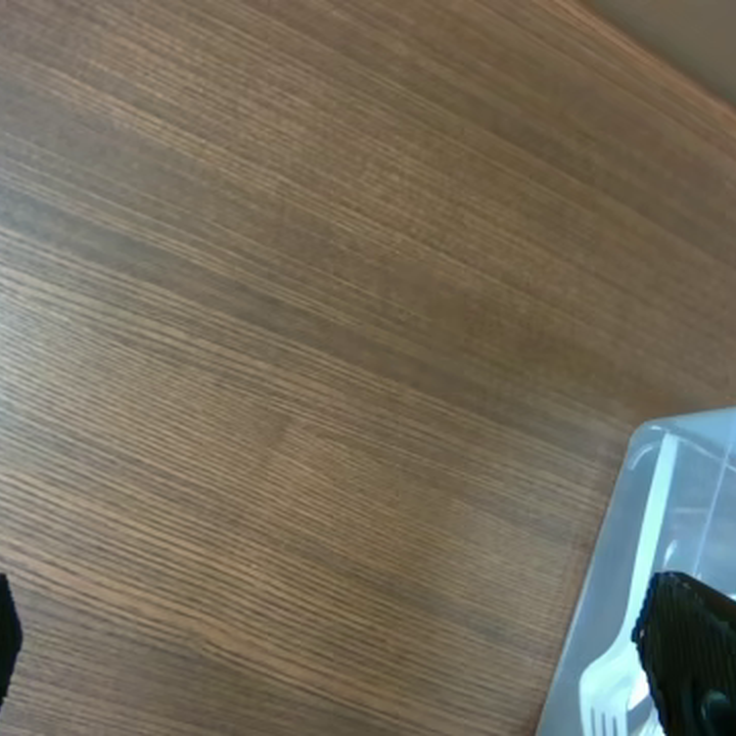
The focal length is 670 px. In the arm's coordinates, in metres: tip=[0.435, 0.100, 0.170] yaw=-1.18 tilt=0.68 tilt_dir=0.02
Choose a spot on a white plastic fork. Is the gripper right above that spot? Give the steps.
White plastic fork: pixel (608, 681)
Where the gripper would land: (203, 527)
Error right in the image ≈ 0.190 m
Error up in the image ≈ -0.074 m
Image right, in the arm's axes = (cos(yaw), sin(yaw)) = (cos(-1.18), sin(-1.18)) = (0.381, -0.925)
Image up, in the arm's axes = (-sin(yaw), cos(yaw)) = (0.925, 0.381)
Move = error right × image right + error up × image up = 0.190 × (0.381, -0.925) + (-0.074) × (0.925, 0.381) = (0.004, -0.204) m
New position = tip + move = (0.435, 0.100) + (0.004, -0.204) = (0.439, -0.104) m
Distance to move = √(0.004² + (-0.204)²) = 0.204 m
Lined up (within 0.02 m)? 0.204 ≥ 0.02, so no
